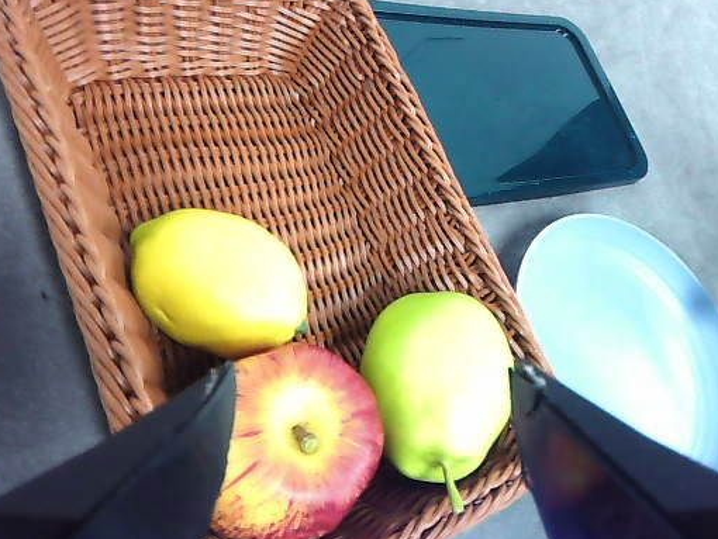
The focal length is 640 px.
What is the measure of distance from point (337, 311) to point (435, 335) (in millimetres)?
79

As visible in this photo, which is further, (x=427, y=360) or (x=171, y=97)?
(x=171, y=97)

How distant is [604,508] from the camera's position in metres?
0.077

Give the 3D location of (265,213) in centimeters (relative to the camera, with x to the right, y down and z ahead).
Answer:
(-4.9, -3.0, 33.8)

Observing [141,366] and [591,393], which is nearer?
[141,366]

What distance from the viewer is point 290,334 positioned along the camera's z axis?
0.877ft

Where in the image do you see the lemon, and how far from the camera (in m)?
(220, 282), 0.254 m

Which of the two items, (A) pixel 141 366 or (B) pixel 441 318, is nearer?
(A) pixel 141 366

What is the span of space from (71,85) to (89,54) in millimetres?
18

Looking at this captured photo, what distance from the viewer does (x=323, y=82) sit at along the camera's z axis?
0.376 meters

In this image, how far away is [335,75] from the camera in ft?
1.216

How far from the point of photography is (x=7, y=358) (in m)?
0.267

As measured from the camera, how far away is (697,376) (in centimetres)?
45.8

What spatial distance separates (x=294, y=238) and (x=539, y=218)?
199 millimetres

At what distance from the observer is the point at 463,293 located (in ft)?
0.979

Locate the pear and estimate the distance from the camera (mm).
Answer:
(442, 377), 257 mm

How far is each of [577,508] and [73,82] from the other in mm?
312

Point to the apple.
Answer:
[297,444]

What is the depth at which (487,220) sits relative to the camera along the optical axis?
1.401ft

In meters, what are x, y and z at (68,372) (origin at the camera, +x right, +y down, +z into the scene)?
(-0.122, 0.043, 0.274)
